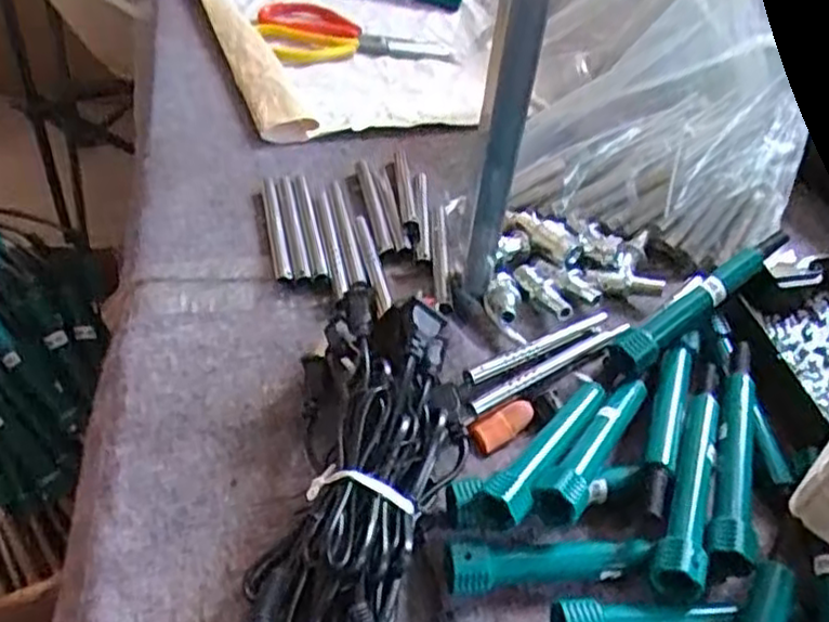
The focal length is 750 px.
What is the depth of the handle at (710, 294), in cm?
45.1
